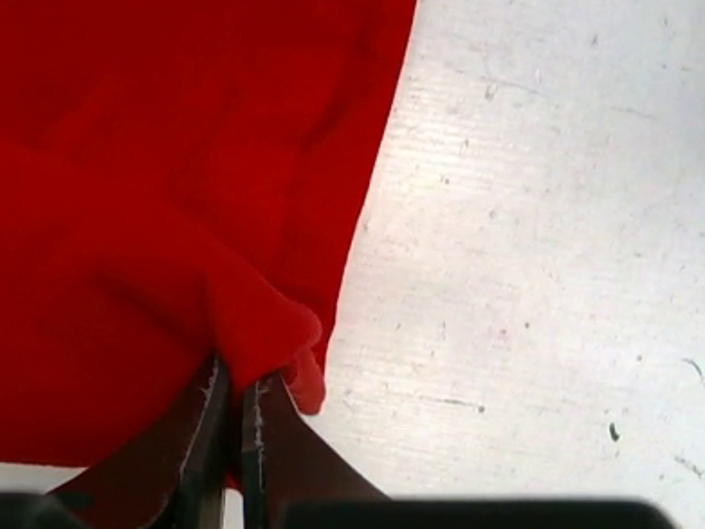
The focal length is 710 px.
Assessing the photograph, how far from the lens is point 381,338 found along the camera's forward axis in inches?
11.74

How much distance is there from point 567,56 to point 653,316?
116 millimetres

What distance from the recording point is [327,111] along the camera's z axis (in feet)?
0.918

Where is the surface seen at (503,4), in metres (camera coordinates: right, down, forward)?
(0.059, -0.103, 0.292)

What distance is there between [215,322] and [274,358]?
14mm

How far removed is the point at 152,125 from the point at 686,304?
237mm

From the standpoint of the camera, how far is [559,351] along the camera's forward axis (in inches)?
12.33

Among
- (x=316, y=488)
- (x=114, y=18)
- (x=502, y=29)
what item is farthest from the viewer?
(x=502, y=29)

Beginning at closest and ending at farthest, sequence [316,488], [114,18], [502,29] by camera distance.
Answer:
[316,488] < [114,18] < [502,29]

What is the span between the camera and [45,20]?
0.254 meters

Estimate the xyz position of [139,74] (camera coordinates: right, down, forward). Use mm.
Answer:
(-80, -71, 262)

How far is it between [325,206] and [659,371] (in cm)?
16.5

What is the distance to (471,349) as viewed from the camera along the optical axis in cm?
30.6

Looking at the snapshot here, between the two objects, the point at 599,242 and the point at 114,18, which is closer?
the point at 114,18

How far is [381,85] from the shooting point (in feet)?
0.929

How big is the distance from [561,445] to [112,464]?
26.9 cm

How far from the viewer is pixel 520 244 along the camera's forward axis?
0.304 metres

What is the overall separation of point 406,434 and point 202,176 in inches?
5.45

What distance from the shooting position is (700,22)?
0.307m

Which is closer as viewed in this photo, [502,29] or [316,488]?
[316,488]

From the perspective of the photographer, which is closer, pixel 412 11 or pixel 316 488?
pixel 316 488

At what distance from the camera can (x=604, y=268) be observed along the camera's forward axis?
12.29 inches

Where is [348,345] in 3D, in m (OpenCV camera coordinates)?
(-0.002, 0.034, 0.296)
